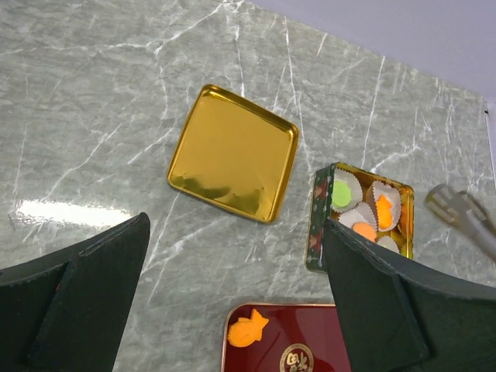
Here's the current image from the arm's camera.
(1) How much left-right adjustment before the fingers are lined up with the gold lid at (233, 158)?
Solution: Left 0.7 inches.
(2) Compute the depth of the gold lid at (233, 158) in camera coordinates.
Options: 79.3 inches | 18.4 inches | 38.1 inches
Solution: 18.4 inches
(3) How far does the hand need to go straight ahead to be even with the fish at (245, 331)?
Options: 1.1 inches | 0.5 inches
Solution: 1.1 inches
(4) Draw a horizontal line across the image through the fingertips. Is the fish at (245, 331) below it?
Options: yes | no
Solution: yes
